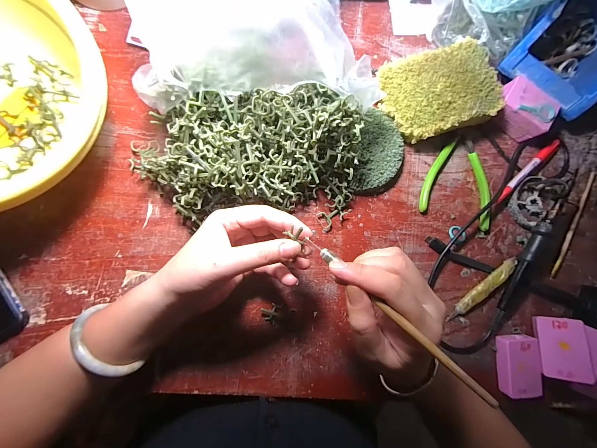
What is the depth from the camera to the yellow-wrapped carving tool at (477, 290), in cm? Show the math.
Edges: (446, 321), (517, 260)
True size across the line of sight ≈ 11.9 cm
Size in pixels = √((517 − 446)² + (321 − 260)²) = 94 px
Focal length ≈ 270 px
Depth = focal length × true size ÷ size in pixels = 270 × 11.9 ÷ 94 = 34.2 cm
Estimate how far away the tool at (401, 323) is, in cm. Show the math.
Edges: (306, 238), (498, 408)
True size across the line of sight ≈ 18.3 cm
Size in pixels = √((498 − 306)² + (408 − 238)²) = 256 px
Depth = focal length × true size ÷ size in pixels = 270 × 18.3 ÷ 256 = 19.3 cm
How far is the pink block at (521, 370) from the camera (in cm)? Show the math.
Edges: (518, 334), (518, 399)
True size across the line of sight ≈ 8.1 cm
Size in pixels = 399 − 334 = 65 px
Depth = focal length × true size ÷ size in pixels = 270 × 8.1 ÷ 65 = 33.6 cm
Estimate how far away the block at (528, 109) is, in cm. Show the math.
Edges: (522, 75), (522, 142)
True size across the line of sight ≈ 8.7 cm
Size in pixels = 142 − 75 = 67 px
Depth = focal length × true size ÷ size in pixels = 270 × 8.7 ÷ 67 = 35.1 cm
